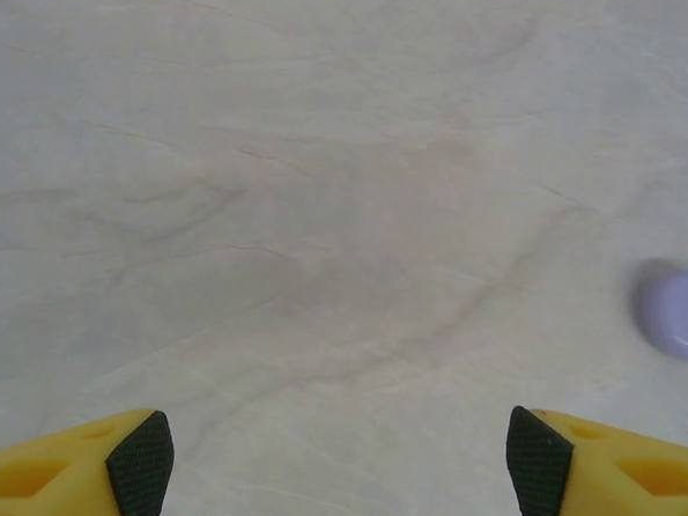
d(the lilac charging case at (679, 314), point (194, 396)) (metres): 0.25
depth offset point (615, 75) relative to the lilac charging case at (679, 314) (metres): 0.08
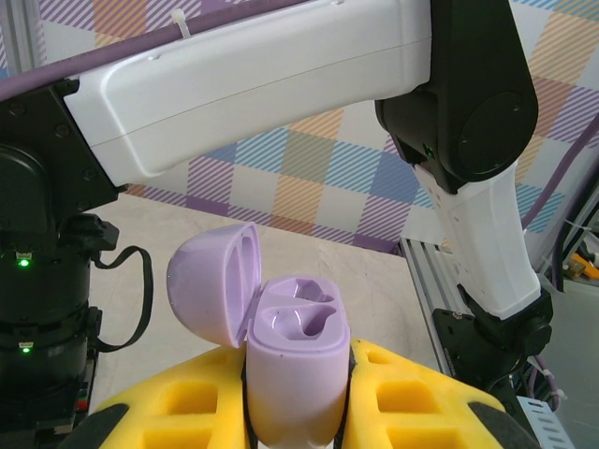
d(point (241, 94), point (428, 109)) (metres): 0.11
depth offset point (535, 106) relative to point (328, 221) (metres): -0.53
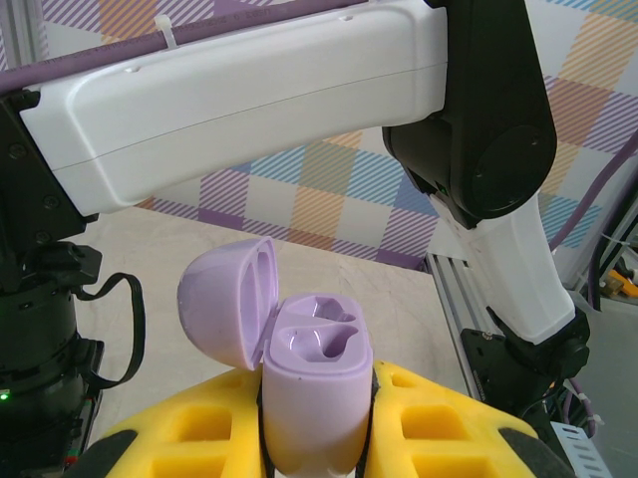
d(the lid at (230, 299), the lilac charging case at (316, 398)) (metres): 0.02
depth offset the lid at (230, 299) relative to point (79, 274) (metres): -0.13
